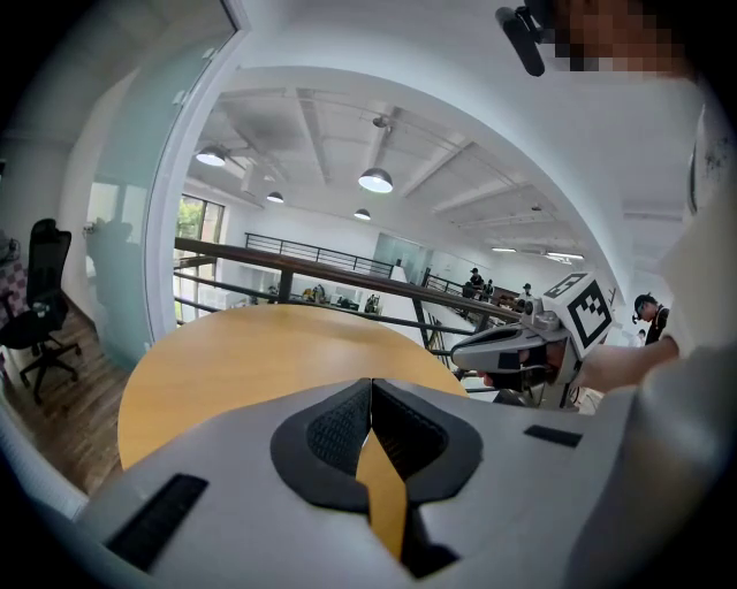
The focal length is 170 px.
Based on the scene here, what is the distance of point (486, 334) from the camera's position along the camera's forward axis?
8.75 inches

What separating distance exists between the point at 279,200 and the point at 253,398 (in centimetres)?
584.6

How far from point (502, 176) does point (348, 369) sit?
4268 mm

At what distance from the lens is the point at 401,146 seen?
124.43 inches

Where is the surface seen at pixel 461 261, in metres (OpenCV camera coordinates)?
(3.750, -1.304, 6.574)

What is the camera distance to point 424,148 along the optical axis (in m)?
3.046

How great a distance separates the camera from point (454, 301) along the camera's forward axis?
1.043 meters

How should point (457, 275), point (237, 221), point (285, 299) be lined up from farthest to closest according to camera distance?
point (457, 275), point (237, 221), point (285, 299)

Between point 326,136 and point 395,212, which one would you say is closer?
point 326,136

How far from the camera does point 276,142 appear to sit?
3.133 m

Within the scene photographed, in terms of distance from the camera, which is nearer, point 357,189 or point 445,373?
point 445,373

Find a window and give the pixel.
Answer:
(192, 229)

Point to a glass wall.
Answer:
(126, 242)

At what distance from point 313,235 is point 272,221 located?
163.4 cm

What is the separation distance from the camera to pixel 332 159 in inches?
160.41

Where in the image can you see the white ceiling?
[461,125]

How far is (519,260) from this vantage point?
18.303 ft

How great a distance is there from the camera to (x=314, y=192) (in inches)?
213.44

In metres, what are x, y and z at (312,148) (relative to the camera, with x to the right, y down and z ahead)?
(-1.345, -3.429, 3.300)

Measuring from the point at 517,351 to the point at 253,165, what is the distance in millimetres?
4613
